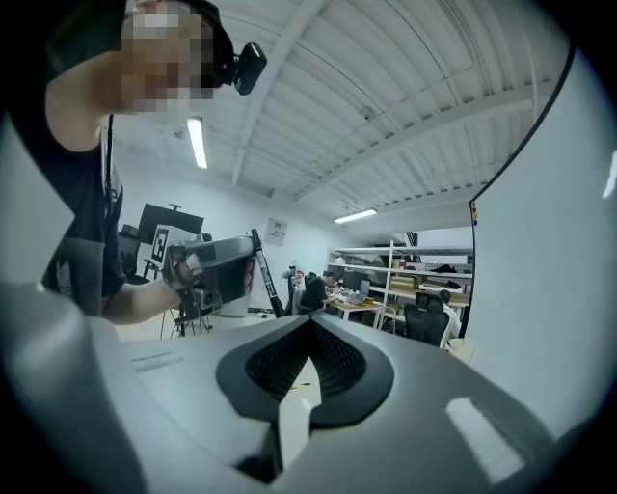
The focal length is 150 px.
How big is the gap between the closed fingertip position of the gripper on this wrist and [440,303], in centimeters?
164.5

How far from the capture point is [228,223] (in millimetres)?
2838

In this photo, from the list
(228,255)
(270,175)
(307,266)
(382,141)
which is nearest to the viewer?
(228,255)

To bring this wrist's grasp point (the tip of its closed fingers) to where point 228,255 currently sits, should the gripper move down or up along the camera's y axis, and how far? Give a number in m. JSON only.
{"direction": "up", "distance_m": 0.041}

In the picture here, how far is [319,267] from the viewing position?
3.90 m

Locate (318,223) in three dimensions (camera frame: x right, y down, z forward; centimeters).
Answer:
(20.2, -58.7, 393.3)

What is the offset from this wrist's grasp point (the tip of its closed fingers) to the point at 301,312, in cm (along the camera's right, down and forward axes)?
(-13.2, 88.9, 182.9)

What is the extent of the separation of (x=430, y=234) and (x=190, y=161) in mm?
7191

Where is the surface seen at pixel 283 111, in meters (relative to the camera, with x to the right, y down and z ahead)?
(-0.320, -1.566, 1.345)

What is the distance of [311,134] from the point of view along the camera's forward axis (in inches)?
65.17

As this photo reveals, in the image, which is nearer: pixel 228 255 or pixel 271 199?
pixel 228 255

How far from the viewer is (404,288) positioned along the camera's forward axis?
221.1 cm

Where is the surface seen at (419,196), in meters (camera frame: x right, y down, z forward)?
(2.104, -0.942, 2.373)

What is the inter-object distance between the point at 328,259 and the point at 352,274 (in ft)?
4.13

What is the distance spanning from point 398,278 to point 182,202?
4426 mm

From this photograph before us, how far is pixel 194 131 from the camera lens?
3.923 ft

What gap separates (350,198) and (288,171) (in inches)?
57.76

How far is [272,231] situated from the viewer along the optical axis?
317.4 cm

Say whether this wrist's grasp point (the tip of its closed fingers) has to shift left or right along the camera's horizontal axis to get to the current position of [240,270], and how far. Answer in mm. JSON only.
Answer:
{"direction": "left", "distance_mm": 94}

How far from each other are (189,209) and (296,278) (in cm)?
257.4

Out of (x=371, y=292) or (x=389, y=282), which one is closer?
(x=389, y=282)

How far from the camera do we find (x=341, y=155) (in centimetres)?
195.3

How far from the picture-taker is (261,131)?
1.69 m

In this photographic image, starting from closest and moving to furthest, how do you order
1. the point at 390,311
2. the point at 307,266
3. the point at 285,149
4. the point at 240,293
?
the point at 240,293
the point at 285,149
the point at 390,311
the point at 307,266

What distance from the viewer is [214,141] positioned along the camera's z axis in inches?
72.99

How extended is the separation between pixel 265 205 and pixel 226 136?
1.71 meters

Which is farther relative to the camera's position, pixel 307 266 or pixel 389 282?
pixel 307 266
